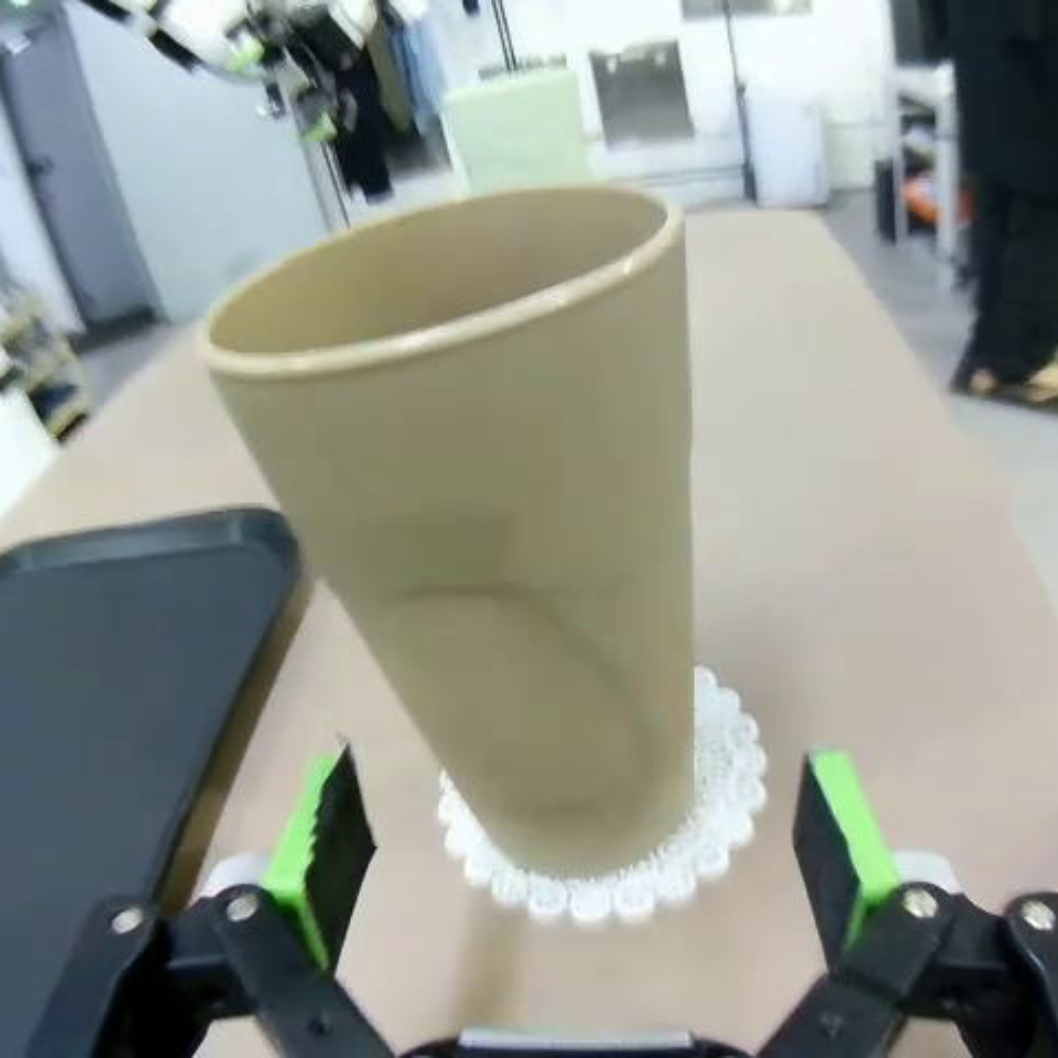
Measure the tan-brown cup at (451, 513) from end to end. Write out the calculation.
Physical size ≈ 13.2 cm
Edge pixels: (440, 209), (463, 794)
Size in the image = √((463 − 440)² + (794 − 209)²) = 585 px
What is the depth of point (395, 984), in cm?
18.5
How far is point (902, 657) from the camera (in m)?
0.239
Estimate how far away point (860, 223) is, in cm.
315.8
